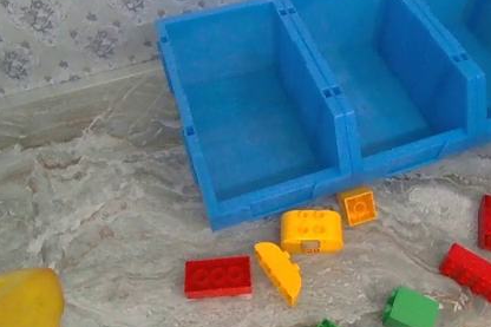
If you crop this photo a little at a time from the top edge, which of the green brick located at (411, 312) or the orange-yellow brick located at (358, 202) gets cut off first?

the orange-yellow brick

Suppose the gripper grabbed at its current spot and missed the orange-yellow brick located at (358, 202); from the camera's view, was the orange-yellow brick located at (358, 202) to the left or right of the miss?

right

Viewing the camera frame correctly, on which side of the gripper is the green brick located at (411, 312), left or right?

right

